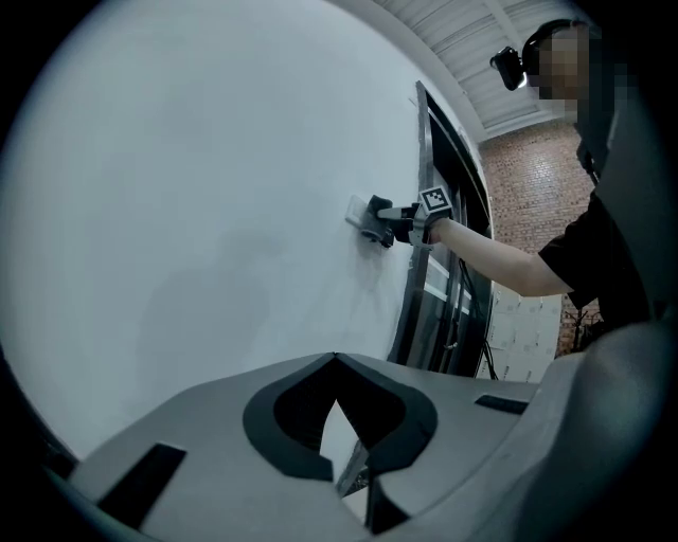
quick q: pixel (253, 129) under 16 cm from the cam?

No

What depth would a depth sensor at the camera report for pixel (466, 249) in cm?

31.0 cm

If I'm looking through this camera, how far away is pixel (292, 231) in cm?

33.7 cm

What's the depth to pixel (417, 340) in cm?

90.2 cm

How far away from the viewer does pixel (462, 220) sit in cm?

130.2 cm

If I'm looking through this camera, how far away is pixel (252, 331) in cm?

28.3 cm

